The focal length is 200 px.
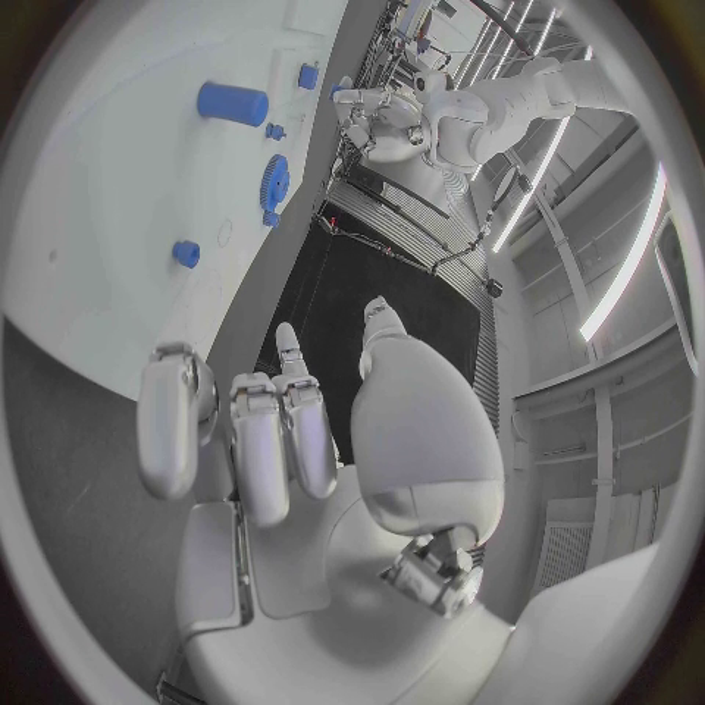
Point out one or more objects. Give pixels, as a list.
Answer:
- cylinder (232,102)

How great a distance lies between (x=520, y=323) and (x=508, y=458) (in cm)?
142.7

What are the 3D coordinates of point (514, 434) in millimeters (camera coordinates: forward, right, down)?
(1463, 1652, 638)

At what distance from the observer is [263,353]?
82.7 centimetres

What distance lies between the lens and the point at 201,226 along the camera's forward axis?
0.122 meters

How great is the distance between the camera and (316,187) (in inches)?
20.10

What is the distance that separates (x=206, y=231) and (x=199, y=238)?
0.011 m

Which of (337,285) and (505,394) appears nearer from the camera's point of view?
(337,285)

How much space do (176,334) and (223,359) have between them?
0.146 metres

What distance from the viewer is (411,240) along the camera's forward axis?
4.241 feet

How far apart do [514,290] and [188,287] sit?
3233 mm

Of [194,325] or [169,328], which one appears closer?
[169,328]

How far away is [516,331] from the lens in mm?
1874

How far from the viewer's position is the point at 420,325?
112.2 centimetres

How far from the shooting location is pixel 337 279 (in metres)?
0.982

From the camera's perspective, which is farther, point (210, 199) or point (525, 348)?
point (525, 348)

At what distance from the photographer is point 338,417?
90.4 cm

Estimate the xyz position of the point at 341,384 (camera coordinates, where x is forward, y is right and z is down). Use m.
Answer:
(0.932, -0.023, 0.118)
